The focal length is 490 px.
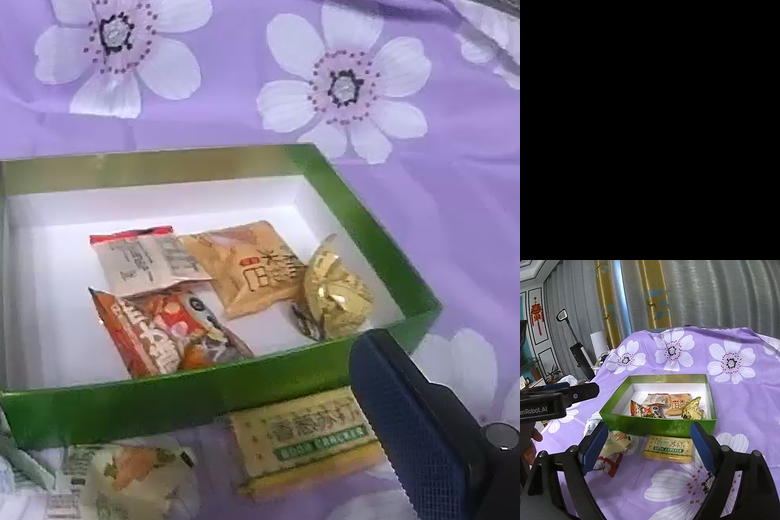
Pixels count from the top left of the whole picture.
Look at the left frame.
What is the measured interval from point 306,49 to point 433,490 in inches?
22.99

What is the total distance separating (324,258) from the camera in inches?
14.05

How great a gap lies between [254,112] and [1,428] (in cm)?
46.7

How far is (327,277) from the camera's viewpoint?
0.34m

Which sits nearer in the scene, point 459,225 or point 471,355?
point 471,355

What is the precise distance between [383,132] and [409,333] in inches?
14.29

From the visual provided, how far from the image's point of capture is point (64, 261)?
1.164 ft

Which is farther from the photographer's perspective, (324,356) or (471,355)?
(471,355)

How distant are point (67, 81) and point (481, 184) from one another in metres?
0.53

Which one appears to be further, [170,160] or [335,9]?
[335,9]

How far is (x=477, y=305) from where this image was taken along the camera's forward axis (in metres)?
0.42

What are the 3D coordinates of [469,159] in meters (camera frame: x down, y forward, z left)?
(-0.121, 0.603, -0.283)

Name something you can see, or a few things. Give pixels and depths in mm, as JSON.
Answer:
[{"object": "white-and-red packet", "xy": [147, 261], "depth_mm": 341}, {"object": "green box", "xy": [215, 405], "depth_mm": 272}, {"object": "orange-red packet", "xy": [160, 338], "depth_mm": 274}, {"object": "orange packet", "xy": [251, 273], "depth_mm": 347}]

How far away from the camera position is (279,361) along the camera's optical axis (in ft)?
0.86

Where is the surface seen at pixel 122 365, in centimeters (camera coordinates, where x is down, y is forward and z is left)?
(7.0, 30.7, 8.7)

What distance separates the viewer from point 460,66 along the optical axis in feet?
1.97

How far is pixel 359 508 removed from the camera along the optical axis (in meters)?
0.27

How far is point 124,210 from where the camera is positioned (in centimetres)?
39.4
